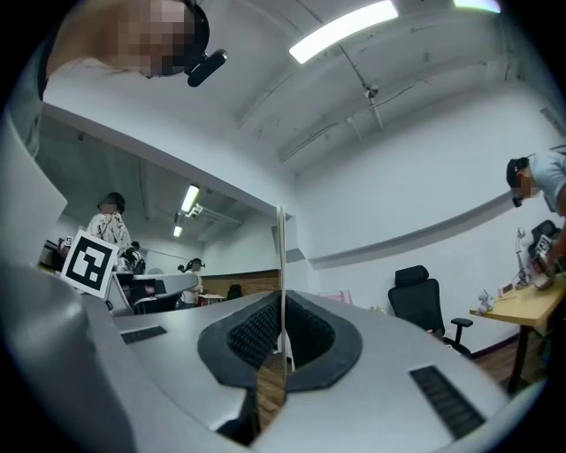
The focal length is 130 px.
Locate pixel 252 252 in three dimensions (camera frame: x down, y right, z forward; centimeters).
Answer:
(63.9, -70.8, 294.4)

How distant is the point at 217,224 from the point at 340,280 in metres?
4.390

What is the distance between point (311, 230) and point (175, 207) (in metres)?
4.197

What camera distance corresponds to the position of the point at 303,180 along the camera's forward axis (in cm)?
242.6

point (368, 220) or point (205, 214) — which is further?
point (205, 214)

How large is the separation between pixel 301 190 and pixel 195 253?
6173mm

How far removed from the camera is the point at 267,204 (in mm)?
1789

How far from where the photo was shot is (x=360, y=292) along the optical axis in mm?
1340

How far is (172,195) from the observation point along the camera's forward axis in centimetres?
302.8

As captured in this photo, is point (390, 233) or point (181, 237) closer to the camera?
point (390, 233)

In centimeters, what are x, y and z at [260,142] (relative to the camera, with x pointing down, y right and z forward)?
(-140.8, -40.0, 207.1)

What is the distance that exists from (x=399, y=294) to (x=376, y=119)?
231.8 cm

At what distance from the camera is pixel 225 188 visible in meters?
1.449

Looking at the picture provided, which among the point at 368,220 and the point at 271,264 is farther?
the point at 271,264

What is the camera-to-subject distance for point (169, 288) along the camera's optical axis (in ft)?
0.457

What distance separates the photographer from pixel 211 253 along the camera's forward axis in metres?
4.992

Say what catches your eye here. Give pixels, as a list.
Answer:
- notebook [281,257]

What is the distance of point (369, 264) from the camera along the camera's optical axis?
1376 millimetres
